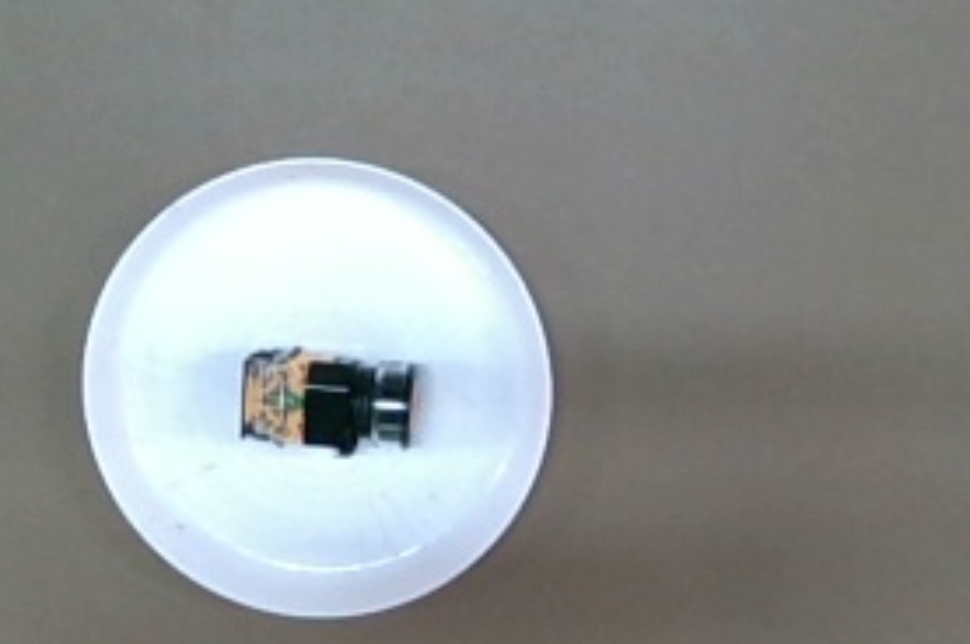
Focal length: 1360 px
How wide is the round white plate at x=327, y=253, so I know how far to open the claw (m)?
0.185 metres

